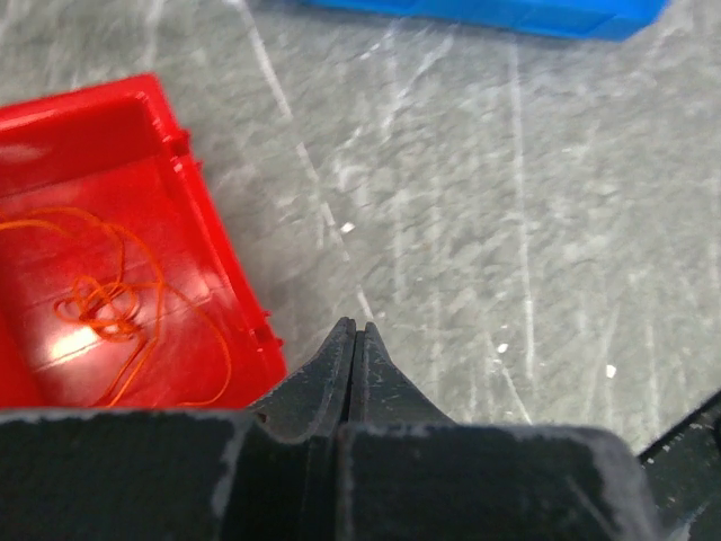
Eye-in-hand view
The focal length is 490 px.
A string stretched from the point at <659, 50> to the point at <450, 255> would measure 31 centimetres.
A string stretched from the point at <311, 353> to the point at <568, 182> would measure 25 centimetres.
A string stretched from the point at <338, 272> to the point at <518, 391> would measure 16 centimetres.
Comparing the point at <659, 50> with the point at <450, 255>, the object at greater depth is the point at <659, 50>.
Seen from the camera, the point at <567, 51> lies further off than the point at <311, 353> by about 10 centimetres.
The estimated depth of the point at <568, 182> from the camera is 39 centimetres.
Measured from the camera, the point at <518, 391> is 35 centimetres away.
The distance from the camera to the point at <338, 272> is 31 centimetres.
